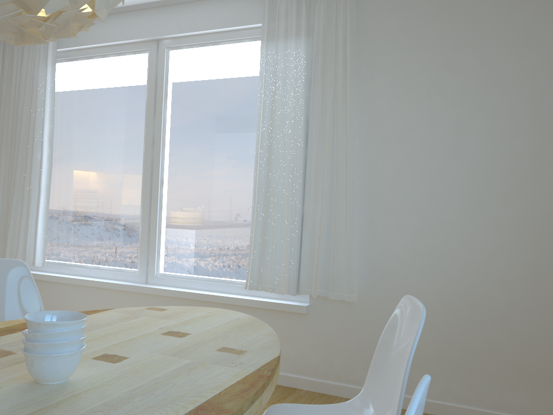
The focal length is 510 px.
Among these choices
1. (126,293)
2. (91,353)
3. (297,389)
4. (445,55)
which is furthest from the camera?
(126,293)

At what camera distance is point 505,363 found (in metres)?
2.92

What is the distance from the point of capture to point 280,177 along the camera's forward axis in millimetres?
3385

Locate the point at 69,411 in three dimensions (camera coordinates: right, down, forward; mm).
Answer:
(-446, 438, 1130)

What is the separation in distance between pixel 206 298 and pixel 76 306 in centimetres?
127

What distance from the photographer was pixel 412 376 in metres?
3.13

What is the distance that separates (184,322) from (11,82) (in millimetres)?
3535

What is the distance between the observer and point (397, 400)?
1.56 meters

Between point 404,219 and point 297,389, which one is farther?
point 297,389

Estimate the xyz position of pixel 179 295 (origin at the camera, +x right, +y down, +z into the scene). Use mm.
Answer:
(-706, 632, 3755)

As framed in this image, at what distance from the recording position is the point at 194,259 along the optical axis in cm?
387

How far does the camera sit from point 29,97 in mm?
4384

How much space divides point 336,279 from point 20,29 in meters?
2.38

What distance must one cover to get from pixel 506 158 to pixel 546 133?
0.24 meters

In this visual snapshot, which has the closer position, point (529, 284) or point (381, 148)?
point (529, 284)

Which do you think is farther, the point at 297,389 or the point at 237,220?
the point at 237,220

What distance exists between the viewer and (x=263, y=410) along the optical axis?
3.04 meters

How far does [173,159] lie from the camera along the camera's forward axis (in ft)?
13.0

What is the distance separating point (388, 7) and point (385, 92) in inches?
21.4

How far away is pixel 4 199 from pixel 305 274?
284 centimetres

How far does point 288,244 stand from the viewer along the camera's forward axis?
3311 millimetres

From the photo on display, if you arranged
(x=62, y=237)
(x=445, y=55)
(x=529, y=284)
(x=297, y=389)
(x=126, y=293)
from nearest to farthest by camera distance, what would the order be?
(x=529, y=284), (x=445, y=55), (x=297, y=389), (x=126, y=293), (x=62, y=237)

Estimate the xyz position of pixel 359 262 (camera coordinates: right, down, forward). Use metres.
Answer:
(0.52, 0.34, 3.26)
